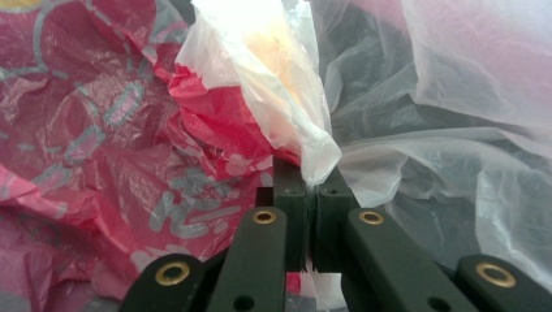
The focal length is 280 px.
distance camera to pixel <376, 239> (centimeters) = 7
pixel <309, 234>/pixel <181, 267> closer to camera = pixel <181, 267>
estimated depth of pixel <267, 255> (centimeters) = 6
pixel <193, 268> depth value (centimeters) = 6
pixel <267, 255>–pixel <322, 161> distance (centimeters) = 4
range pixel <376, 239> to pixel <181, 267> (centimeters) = 4
